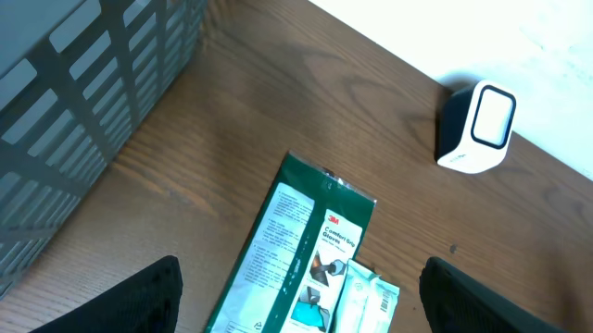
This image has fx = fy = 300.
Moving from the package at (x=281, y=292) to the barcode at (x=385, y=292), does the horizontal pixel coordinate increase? yes
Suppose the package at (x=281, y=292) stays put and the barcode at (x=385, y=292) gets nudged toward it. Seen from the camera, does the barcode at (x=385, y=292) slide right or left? left
